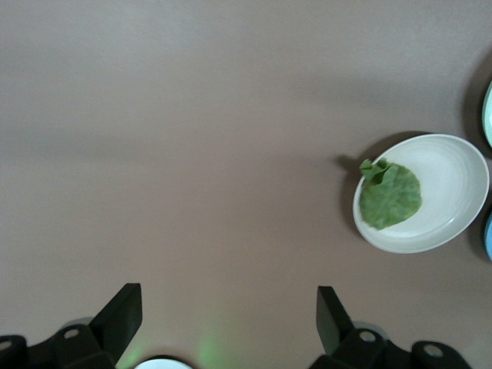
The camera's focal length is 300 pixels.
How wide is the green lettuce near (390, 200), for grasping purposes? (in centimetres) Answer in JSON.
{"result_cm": 9.3}
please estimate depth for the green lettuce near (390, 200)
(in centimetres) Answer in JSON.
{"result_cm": 46.3}
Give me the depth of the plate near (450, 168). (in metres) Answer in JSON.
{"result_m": 0.448}
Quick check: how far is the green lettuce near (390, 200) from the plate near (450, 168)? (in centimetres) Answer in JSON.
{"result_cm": 9.9}
